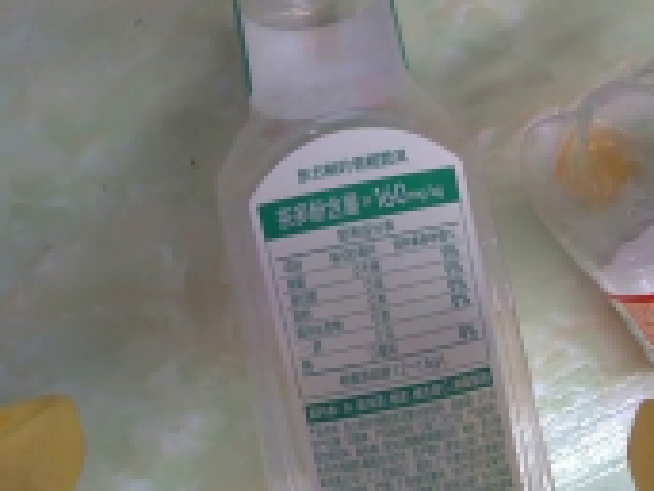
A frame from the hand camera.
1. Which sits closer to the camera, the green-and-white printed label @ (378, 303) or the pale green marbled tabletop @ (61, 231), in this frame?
The green-and-white printed label is nearer the lens.
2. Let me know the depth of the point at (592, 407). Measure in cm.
About 17.0 cm.
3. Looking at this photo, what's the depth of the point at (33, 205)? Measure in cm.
Roughly 17.5 cm from the viewpoint.
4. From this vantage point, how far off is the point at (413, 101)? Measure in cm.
Its depth is about 16.5 cm.
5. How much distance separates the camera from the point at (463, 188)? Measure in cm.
11.2 cm or so.
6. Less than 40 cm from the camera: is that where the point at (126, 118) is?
yes
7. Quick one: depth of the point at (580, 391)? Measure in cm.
Looks like 17.0 cm.
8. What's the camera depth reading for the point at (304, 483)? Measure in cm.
The point at (304, 483) sits about 11.2 cm away.
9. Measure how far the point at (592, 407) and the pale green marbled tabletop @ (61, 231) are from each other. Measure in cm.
Around 16.9 cm.
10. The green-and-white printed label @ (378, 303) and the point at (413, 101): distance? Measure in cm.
I'd say 7.9 cm.
